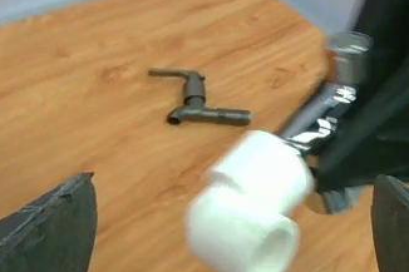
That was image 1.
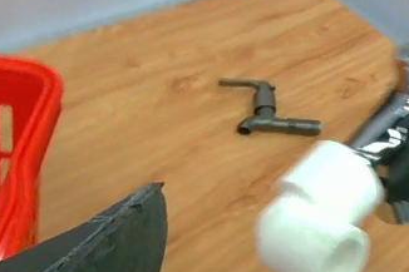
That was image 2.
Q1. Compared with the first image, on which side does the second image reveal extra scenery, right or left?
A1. left

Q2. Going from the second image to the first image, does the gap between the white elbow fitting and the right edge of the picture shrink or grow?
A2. grow

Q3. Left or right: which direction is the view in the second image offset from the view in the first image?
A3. left

